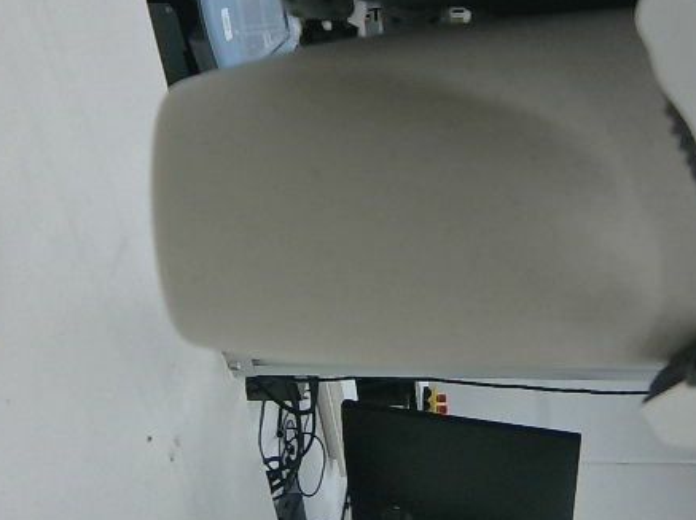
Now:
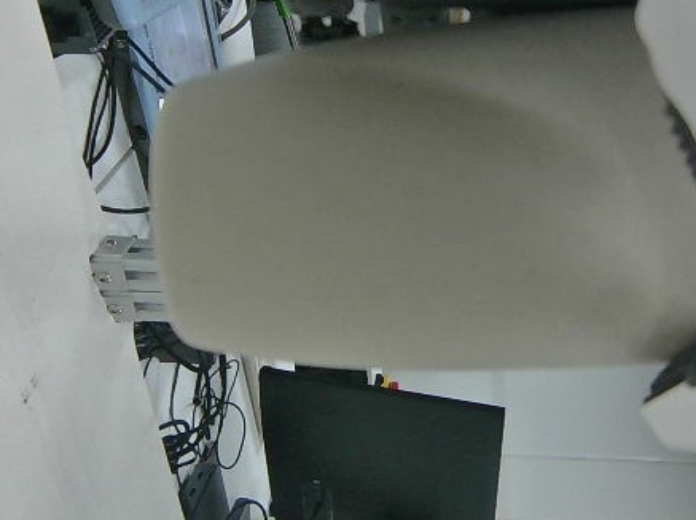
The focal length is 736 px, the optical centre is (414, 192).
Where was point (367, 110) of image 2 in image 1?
moved
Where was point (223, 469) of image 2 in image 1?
[305, 497]
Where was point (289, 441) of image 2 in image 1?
[369, 469]
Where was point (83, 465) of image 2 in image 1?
[212, 511]
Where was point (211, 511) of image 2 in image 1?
out of view
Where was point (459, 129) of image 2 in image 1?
moved
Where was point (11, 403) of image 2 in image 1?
[162, 462]
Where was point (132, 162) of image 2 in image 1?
hidden
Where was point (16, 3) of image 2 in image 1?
[155, 103]
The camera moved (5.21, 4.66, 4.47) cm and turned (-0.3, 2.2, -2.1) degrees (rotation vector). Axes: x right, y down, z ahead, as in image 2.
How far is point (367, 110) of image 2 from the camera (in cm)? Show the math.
Same point in image 1: it moved, so can't triangulate
Depth ~ 11.4 cm
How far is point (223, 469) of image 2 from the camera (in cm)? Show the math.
Same point in image 1: (305, 497)
Lens distortion: small
With the camera's turn undone = (305, 497) rotated by (0.3, -2.2, 2.1) degrees = (265, 490)
Shift in x = 265 - 223 = 42 px
Pixels from centre = 265 - 414 = -149 px
Depth = (focal length * move right - pixels from centre * move ahead) / shift = (736 * 5.21 - (-149) * 4.47) / 42 = (3834.56 - (-666.03)) / 42 = 4500.59 / 42 = 107.2 cm
